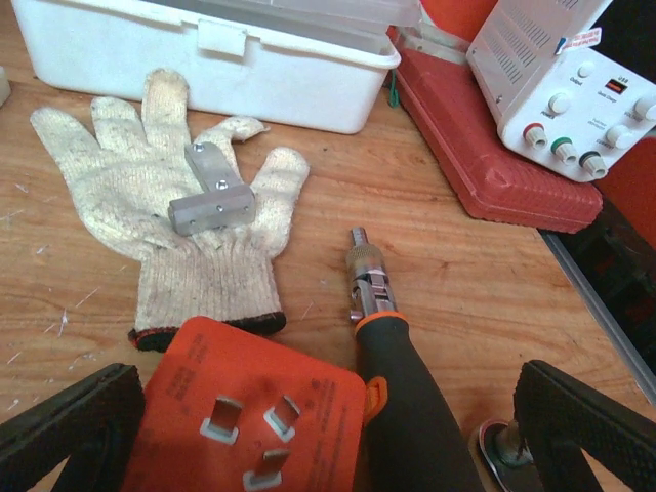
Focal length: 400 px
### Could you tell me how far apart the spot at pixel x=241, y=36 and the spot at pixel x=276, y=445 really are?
That's roughly 251mm.

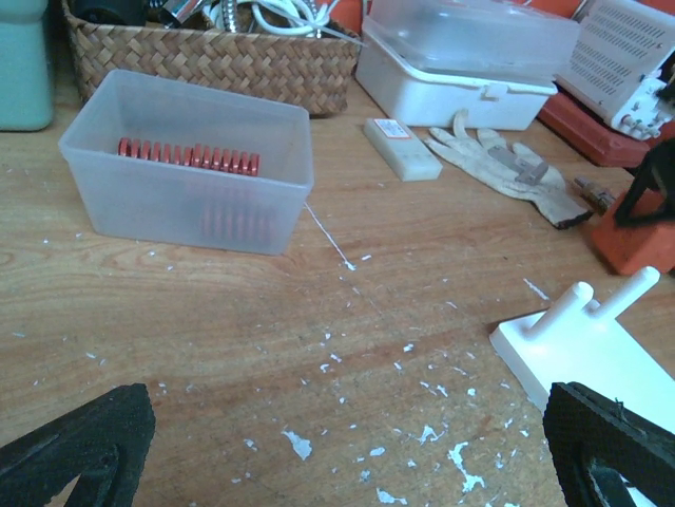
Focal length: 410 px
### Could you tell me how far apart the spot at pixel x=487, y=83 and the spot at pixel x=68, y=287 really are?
That's roughly 499mm.

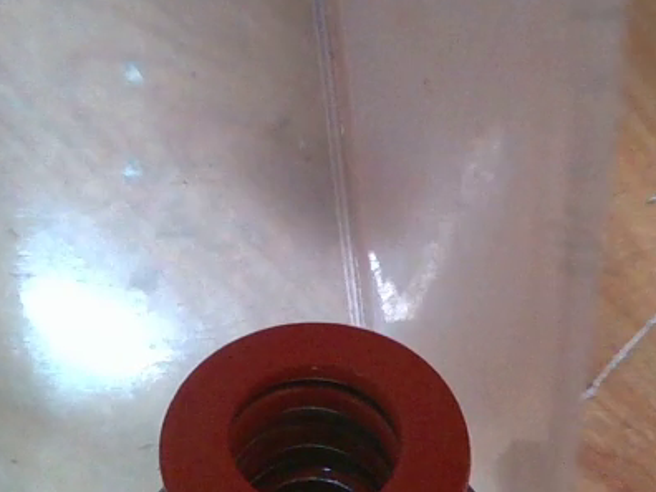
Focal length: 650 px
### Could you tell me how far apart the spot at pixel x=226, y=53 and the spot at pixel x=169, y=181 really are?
That's roughly 25mm.

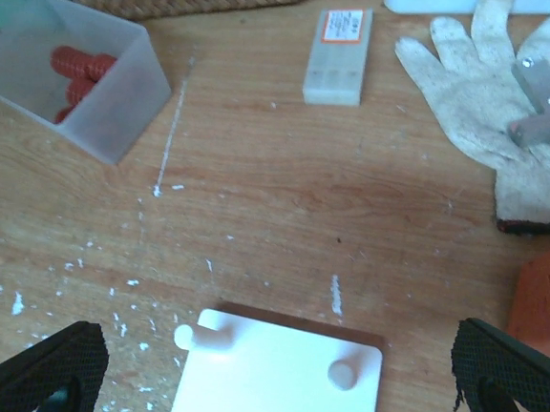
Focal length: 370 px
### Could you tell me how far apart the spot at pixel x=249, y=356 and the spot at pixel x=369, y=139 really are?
That's roughly 187mm.

